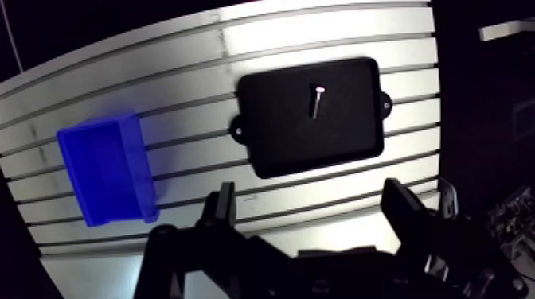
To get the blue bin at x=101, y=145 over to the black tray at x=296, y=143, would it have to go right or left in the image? Right.
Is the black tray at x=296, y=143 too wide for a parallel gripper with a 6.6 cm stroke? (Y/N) Y.
